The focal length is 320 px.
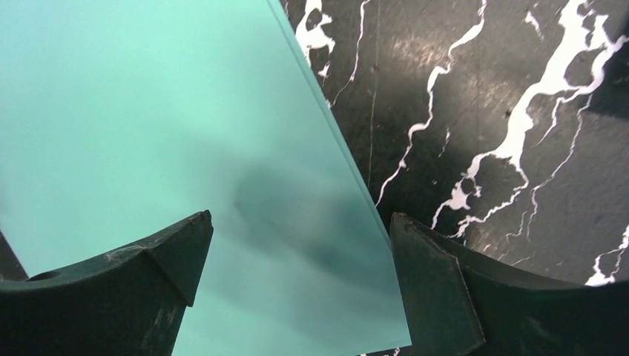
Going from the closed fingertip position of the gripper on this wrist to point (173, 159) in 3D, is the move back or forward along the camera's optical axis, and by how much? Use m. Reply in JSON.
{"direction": "forward", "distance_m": 0.032}

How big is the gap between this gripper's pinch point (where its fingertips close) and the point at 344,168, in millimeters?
32

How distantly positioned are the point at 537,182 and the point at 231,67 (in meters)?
0.14

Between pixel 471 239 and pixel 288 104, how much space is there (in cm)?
10.4

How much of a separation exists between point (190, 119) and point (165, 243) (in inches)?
3.47

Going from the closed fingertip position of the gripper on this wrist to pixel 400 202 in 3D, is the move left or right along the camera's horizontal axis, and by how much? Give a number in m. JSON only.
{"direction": "right", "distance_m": 0.047}

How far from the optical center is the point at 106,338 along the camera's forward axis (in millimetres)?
74

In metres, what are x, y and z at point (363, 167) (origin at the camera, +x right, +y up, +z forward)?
(0.023, 0.007, 0.151)

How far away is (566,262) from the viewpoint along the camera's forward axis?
134 millimetres

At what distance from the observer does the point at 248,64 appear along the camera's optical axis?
153 millimetres

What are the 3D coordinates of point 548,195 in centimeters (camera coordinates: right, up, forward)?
(9.5, -0.6, 13.0)

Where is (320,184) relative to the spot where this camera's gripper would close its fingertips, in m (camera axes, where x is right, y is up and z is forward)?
(0.010, 0.016, 0.008)

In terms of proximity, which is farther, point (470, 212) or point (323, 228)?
point (323, 228)

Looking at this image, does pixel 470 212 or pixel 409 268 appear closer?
pixel 409 268

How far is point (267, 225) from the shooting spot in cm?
17.2

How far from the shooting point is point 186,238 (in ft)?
0.39

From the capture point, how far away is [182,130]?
0.17 meters

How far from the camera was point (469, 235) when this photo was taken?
0.472 feet

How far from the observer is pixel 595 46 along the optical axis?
0.374ft

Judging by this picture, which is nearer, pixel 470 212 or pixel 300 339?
pixel 470 212

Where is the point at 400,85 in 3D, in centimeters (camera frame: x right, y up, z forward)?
(3.7, 4.1, 13.7)

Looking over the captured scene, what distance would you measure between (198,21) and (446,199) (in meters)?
0.14

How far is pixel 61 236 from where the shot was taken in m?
0.22

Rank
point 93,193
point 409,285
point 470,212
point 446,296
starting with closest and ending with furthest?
1. point 446,296
2. point 409,285
3. point 470,212
4. point 93,193

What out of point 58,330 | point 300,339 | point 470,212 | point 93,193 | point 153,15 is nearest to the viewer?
point 58,330

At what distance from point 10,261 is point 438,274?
30.5 centimetres

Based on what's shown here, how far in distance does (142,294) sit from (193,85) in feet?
0.37
